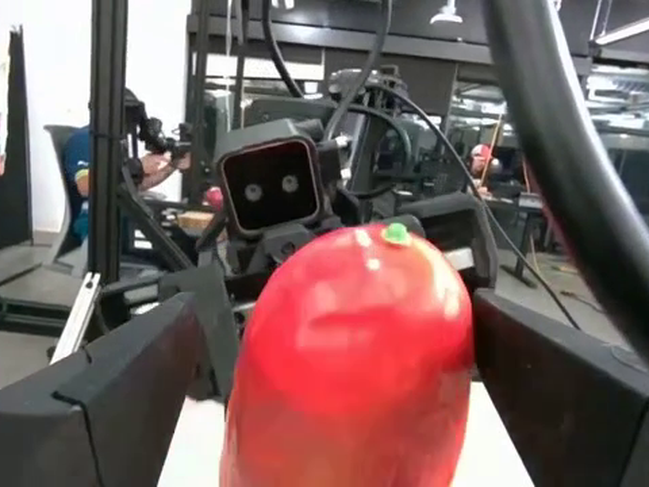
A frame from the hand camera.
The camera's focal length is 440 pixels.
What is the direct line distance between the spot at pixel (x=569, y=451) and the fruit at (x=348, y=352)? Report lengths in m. 0.04
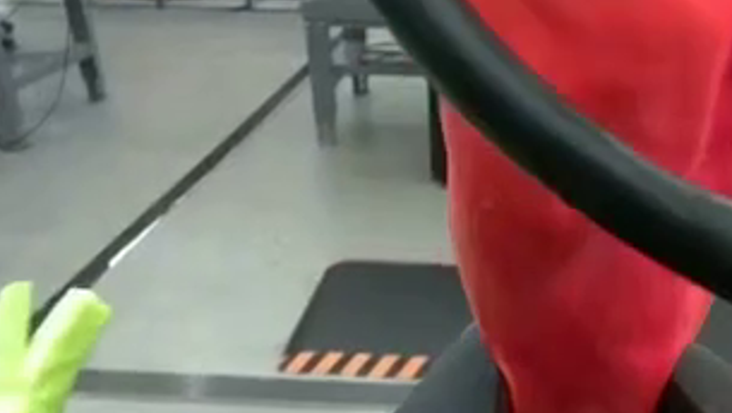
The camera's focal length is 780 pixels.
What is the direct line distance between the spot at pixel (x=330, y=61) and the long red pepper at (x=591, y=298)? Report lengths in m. 2.88
